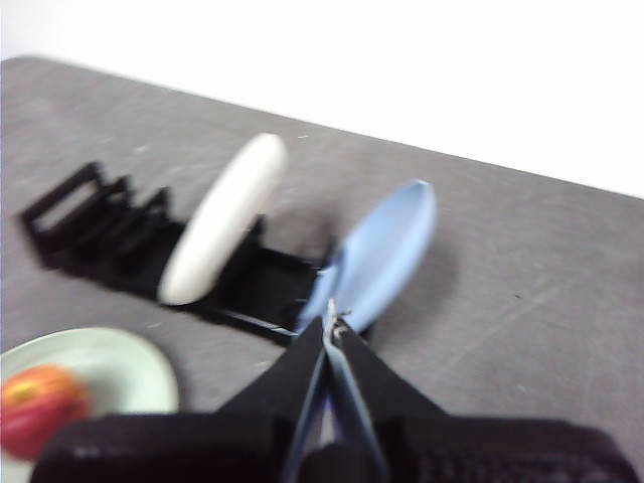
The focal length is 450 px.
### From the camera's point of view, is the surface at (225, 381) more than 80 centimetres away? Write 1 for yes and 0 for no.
0

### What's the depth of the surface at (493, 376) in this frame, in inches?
Its depth is about 18.7 inches.

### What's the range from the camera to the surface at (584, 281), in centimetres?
Roughly 58.4 centimetres.

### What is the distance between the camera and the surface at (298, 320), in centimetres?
It's roughly 48.1 centimetres from the lens.

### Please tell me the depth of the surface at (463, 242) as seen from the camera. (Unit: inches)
I'd say 24.5 inches.

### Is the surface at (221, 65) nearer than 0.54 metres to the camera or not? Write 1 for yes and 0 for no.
0

